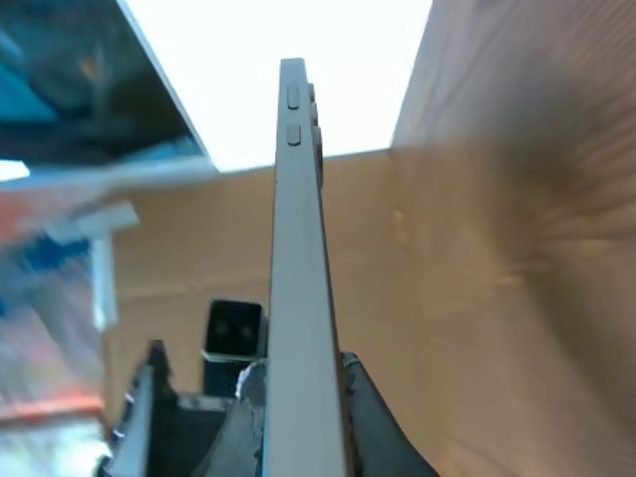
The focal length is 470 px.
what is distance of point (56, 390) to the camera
88.0 centimeters
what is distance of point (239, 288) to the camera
89.0 centimeters
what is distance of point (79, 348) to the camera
89.2 centimeters
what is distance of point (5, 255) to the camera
94.0 centimeters
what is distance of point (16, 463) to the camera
86.0 centimeters
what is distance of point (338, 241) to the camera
90.2 centimeters
